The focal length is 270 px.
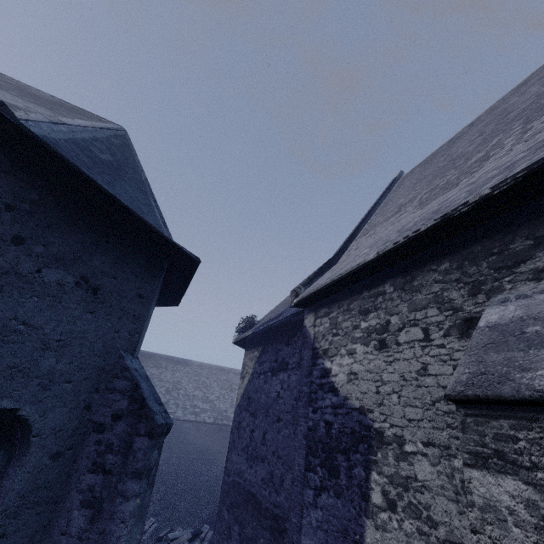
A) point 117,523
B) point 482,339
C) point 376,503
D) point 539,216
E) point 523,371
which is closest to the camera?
point 523,371

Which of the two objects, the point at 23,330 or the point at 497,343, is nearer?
the point at 497,343

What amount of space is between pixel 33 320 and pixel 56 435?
1722 mm

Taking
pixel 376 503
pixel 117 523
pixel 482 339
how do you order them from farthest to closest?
pixel 117 523 → pixel 376 503 → pixel 482 339

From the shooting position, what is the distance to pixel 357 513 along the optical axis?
3725 mm

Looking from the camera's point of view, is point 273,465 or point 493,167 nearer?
point 493,167

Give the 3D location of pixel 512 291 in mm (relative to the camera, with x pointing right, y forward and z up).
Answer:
(2500, 2822, -207)

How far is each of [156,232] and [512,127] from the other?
6919 millimetres

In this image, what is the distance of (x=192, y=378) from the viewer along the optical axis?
3177 centimetres

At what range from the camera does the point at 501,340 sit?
7.47ft

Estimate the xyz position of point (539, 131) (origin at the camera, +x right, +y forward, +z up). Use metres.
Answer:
(3.92, 3.98, 2.06)

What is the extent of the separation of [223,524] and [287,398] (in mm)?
5075

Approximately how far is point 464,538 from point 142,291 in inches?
225

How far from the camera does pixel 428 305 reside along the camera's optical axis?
3705 millimetres

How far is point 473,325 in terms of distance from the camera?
3113 millimetres

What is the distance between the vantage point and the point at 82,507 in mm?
3863

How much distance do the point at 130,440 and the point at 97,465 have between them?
0.52 metres

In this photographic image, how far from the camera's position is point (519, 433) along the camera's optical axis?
5.71 feet

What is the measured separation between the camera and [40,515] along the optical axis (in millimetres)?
3707

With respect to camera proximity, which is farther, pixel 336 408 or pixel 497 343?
pixel 336 408

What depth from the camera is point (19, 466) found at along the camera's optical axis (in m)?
3.56

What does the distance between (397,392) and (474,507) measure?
1960 millimetres

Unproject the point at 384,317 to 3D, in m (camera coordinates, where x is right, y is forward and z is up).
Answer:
(1.81, 4.36, -0.73)
